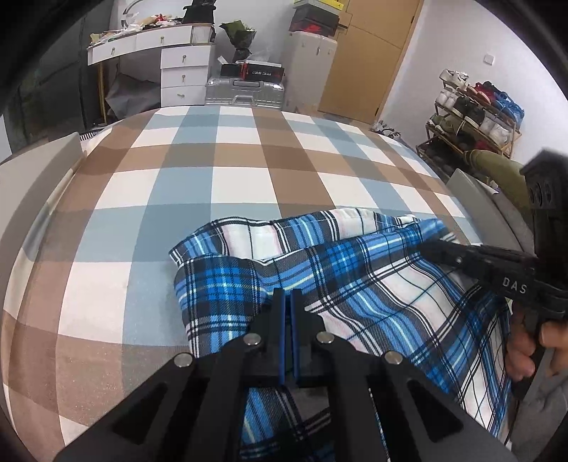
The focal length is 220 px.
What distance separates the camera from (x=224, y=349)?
70 mm

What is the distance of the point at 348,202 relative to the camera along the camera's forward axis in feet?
0.781

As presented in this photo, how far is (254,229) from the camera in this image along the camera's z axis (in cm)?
14.6

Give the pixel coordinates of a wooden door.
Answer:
[373, 53]

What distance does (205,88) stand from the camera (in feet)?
3.614

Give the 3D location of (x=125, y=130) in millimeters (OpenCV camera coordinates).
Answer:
(-260, -181, 251)

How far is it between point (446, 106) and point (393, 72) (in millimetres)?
982

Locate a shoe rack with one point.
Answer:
(472, 117)

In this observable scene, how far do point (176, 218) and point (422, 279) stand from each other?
21.2 cm

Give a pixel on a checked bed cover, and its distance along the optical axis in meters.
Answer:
(231, 178), 0.219 meters

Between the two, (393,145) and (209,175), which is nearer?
(209,175)

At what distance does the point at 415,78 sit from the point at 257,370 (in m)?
2.384

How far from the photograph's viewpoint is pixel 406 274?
0.156 meters

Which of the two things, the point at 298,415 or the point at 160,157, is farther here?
the point at 160,157

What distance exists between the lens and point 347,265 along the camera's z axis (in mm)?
145

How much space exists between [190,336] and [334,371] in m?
0.072

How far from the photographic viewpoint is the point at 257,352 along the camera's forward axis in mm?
73

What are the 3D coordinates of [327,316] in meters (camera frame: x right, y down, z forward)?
(0.026, 0.044, 0.124)

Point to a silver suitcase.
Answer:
(245, 92)

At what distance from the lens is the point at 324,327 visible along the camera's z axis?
0.293ft

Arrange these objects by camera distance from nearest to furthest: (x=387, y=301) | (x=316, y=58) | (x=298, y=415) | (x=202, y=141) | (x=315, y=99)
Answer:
1. (x=298, y=415)
2. (x=387, y=301)
3. (x=202, y=141)
4. (x=316, y=58)
5. (x=315, y=99)
